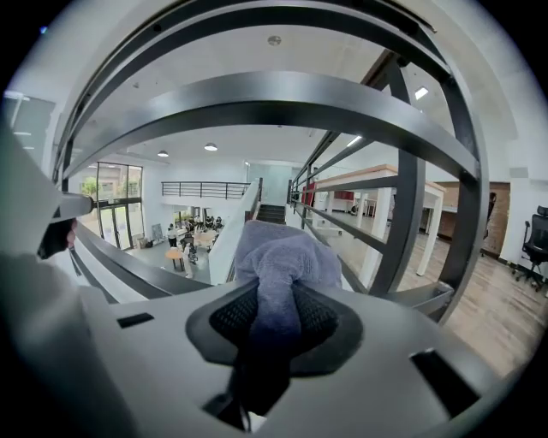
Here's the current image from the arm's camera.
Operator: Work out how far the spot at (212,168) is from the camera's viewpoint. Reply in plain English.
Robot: It's roughly 6.44m from the lens.
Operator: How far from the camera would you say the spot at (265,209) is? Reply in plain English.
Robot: The depth is 6.11m.
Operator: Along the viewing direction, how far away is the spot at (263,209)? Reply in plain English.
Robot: I'd estimate 6.10m.
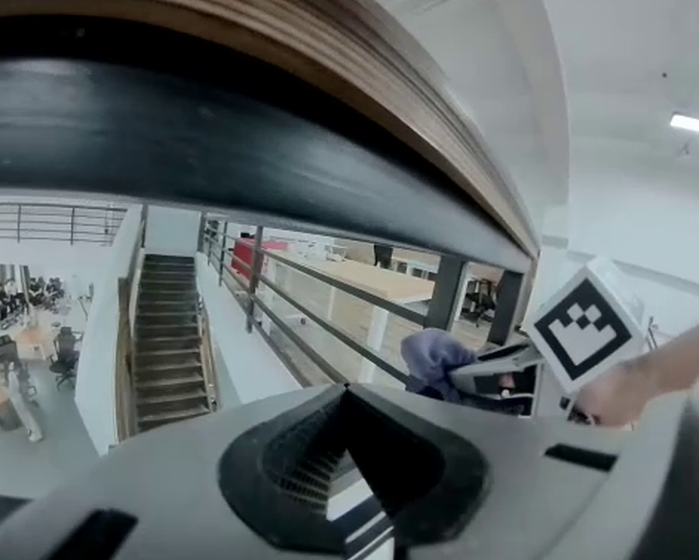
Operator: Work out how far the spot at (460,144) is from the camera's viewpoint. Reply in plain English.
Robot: It's roughly 0.20m from the lens.
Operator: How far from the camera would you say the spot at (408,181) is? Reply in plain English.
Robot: The depth is 0.20m.
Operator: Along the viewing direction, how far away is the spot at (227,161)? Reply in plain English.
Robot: I'd estimate 0.19m.
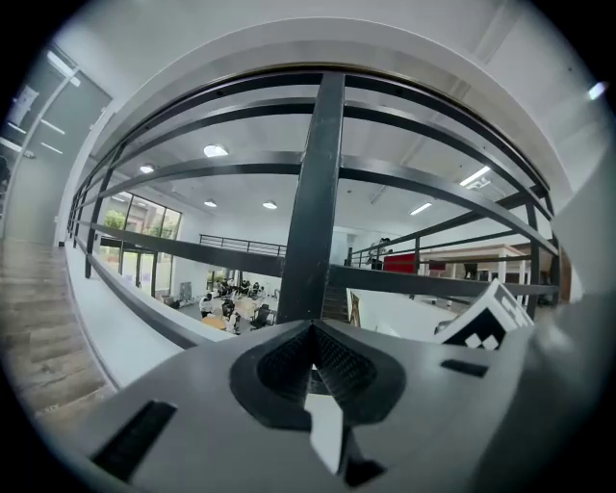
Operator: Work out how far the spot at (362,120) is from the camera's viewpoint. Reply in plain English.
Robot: It's roughly 2.66m from the lens.
